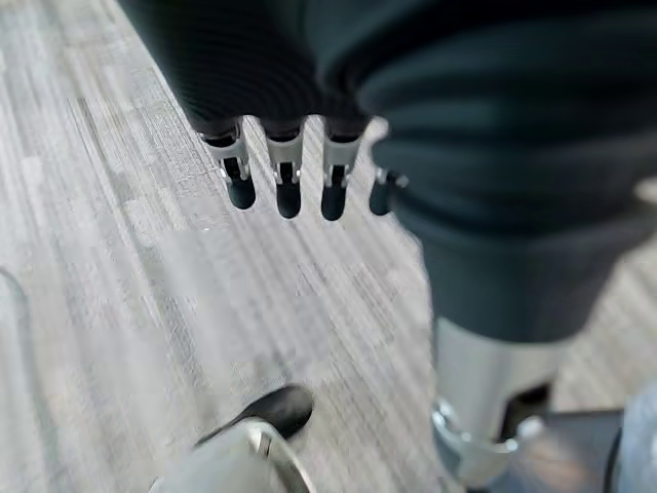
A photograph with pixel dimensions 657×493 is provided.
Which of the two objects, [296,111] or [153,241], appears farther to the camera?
[153,241]

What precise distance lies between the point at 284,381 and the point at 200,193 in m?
0.37

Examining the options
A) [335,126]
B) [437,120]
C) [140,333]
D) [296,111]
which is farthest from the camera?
[140,333]

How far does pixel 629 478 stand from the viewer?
0.26 m

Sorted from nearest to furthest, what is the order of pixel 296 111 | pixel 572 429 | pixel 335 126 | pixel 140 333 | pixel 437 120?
pixel 437 120 → pixel 296 111 → pixel 335 126 → pixel 572 429 → pixel 140 333

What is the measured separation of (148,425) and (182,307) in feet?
0.58

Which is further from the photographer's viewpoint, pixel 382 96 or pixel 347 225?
pixel 347 225

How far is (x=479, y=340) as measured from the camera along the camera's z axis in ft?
0.26

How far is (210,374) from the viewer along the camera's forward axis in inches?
19.76

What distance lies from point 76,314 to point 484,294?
626 mm

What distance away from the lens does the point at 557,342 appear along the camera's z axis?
0.08 metres

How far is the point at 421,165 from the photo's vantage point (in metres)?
0.07

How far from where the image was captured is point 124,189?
582 mm

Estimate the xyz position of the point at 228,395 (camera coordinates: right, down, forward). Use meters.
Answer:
(-0.165, 0.201, 0.494)

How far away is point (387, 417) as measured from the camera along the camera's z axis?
1.645ft

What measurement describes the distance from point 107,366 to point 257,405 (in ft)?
0.79

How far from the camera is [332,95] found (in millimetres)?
79

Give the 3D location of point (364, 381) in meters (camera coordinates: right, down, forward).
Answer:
(0.047, 0.188, 0.517)

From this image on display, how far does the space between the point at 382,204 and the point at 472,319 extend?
94mm

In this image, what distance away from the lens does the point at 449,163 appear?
6.0cm

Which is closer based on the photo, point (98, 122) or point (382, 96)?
point (382, 96)

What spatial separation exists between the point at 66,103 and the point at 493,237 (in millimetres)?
866

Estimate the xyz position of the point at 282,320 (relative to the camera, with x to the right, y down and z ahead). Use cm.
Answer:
(-8.9, 9.4, 53.8)
